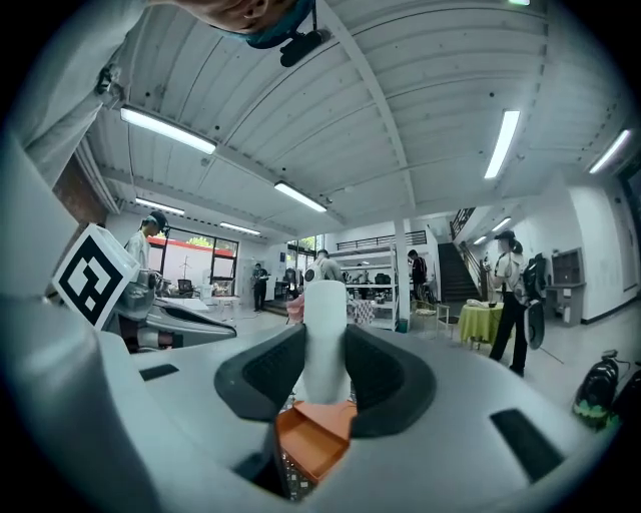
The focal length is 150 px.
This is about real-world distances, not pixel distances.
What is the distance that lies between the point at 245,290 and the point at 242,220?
8.645 feet

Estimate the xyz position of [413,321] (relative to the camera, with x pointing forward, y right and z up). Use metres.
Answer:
(3.136, 2.113, -1.671)

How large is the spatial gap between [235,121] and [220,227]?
4.481 m

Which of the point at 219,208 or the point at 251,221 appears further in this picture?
the point at 251,221

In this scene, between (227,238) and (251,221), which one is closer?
(251,221)

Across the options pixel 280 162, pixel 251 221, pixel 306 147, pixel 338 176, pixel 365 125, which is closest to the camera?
pixel 365 125

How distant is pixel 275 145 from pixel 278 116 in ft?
1.490

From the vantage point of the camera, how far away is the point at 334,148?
1813 mm

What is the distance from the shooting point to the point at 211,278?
4500 millimetres

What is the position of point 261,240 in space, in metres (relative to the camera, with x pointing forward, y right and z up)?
(5.257, -2.309, 0.392)

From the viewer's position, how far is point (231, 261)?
5.208 m

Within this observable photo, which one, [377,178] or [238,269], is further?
[238,269]

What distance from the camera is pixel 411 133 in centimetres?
143.2

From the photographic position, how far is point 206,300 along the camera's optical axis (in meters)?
3.812

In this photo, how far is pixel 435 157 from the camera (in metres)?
1.725

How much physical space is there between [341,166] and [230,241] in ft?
16.500

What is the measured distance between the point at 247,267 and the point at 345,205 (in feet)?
13.342

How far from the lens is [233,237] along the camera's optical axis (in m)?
5.226

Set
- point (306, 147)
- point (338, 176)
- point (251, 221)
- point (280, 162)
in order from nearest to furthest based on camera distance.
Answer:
1. point (306, 147)
2. point (280, 162)
3. point (338, 176)
4. point (251, 221)

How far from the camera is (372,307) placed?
2.548 meters

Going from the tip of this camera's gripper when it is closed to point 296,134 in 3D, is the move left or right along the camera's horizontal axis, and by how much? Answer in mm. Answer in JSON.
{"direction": "left", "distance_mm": 344}

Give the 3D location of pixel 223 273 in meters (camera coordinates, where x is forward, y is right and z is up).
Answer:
(4.912, -3.725, -0.787)

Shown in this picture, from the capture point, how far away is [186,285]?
3.415 m

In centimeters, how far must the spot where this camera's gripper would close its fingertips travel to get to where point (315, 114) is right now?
197.6

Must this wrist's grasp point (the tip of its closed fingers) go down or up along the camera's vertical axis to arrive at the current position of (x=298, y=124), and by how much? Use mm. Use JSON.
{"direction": "up", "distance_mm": 1538}

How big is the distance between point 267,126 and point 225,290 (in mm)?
5386

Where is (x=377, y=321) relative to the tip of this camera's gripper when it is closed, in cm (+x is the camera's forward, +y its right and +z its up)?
(291.8, 114.1, -146.5)
